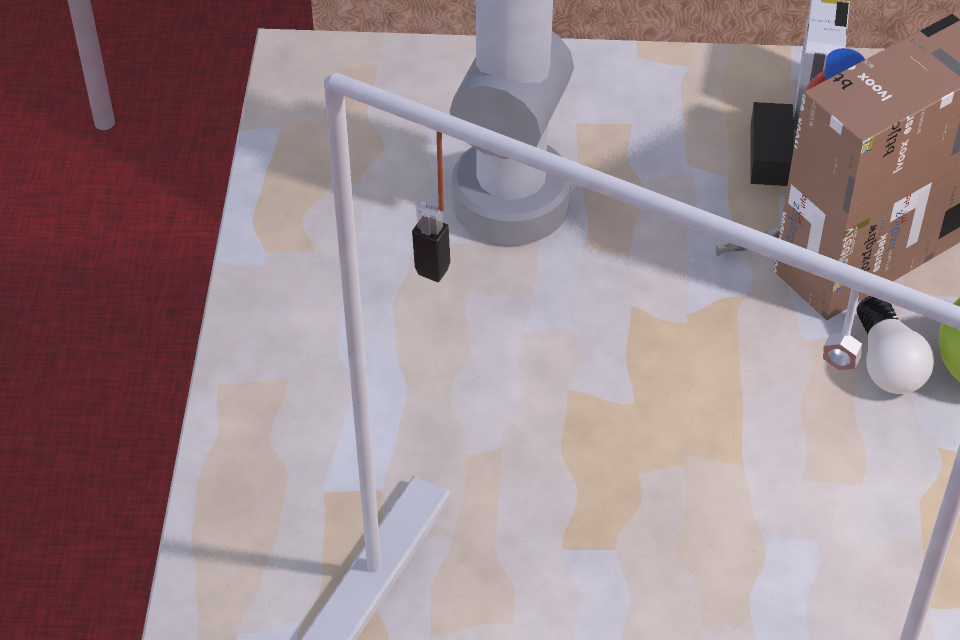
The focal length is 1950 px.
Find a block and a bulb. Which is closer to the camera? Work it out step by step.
Block: pixel (771, 143), depth ≈ 156.0 cm
Bulb: pixel (894, 349), depth ≈ 139.8 cm
Compare the depths: 139.8 < 156.0
Closer: bulb
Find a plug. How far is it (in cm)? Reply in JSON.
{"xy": [431, 243], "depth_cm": 101.9}
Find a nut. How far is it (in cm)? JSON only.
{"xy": [840, 357], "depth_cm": 93.2}
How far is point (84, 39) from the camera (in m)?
2.544
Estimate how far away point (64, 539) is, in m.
2.237
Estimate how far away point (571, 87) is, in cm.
164.2
